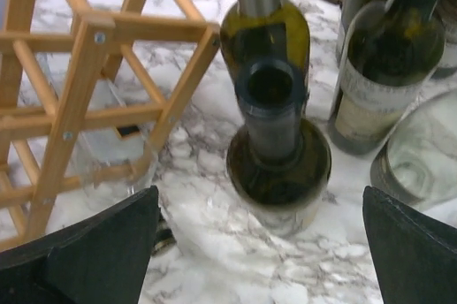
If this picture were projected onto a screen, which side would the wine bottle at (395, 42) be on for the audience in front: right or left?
right
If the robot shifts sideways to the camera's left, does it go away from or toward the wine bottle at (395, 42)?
away from
